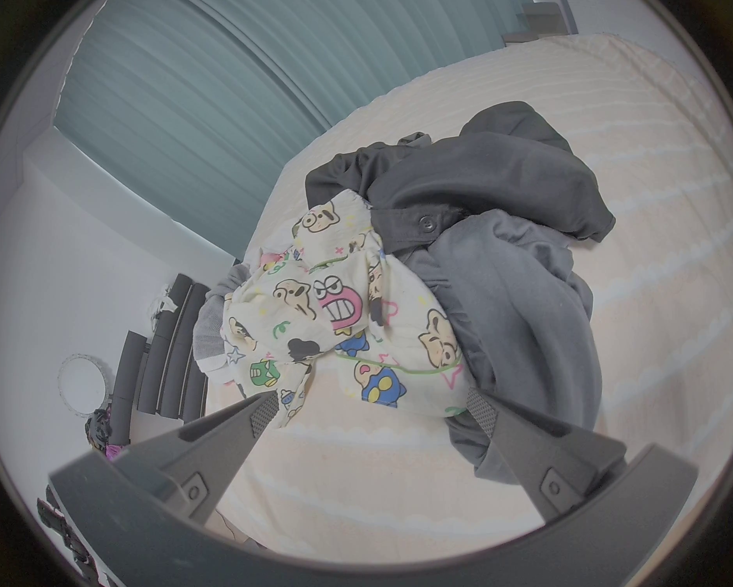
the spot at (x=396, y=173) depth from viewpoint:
16 cm
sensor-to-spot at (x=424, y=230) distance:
15 cm
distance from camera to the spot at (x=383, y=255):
17 cm
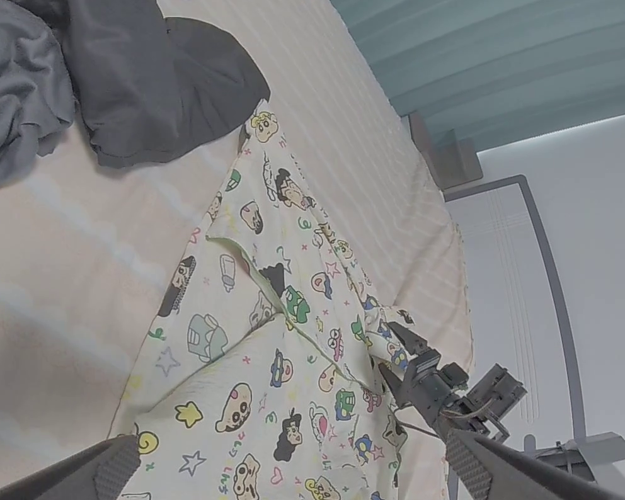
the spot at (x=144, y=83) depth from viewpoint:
21 cm
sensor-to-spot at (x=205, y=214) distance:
32 cm
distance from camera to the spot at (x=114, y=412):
19 cm
